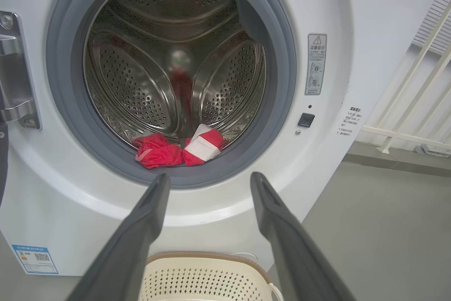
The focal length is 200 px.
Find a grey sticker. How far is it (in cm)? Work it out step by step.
Position in the image: (315, 38)
Opposite edges: (314, 94), (317, 34)
Size in the image = sqrt((317 - 314)**2 + (94 - 34)**2) = 60 px
Physical size ~ 8.2 cm
Distance = focal length * physical size / size in the image = 200 * 8.2 / 60 = 27.3 cm
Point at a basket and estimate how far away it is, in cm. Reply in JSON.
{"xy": [186, 275], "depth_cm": 47.7}
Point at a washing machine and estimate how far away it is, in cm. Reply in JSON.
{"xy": [76, 74], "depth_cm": 27.2}
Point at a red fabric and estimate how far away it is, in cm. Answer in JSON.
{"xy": [158, 154], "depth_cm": 37.9}
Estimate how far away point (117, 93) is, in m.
0.638
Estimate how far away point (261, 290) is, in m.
0.442
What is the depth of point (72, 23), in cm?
22.4
